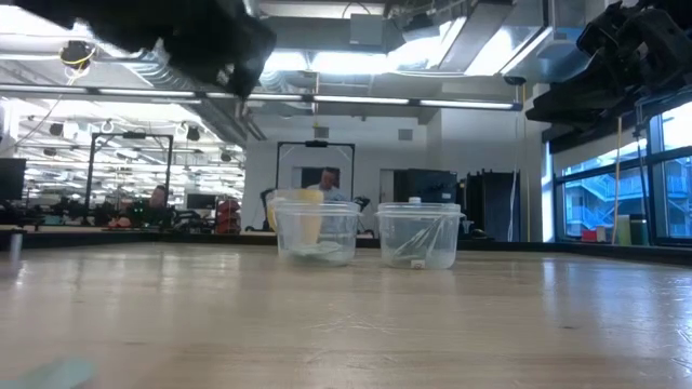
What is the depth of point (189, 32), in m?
0.197
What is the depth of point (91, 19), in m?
0.163
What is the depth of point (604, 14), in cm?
38.5
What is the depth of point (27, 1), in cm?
24.6
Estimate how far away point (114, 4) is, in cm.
14.5
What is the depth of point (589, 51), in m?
0.423
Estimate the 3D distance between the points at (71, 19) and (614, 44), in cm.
51.7
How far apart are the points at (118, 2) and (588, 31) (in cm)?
46.9
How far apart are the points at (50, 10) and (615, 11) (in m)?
0.512
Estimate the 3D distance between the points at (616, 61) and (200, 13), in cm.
38.3
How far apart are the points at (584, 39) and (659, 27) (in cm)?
12.1
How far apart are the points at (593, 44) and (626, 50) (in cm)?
4.9
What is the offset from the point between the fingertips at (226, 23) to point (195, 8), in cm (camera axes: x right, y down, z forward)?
-0.8, 0.1, -1.3
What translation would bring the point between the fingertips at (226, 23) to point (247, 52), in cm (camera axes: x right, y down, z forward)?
0.5, 0.7, 1.3
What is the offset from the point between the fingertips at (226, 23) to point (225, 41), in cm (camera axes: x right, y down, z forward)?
-0.8, -0.1, 2.1
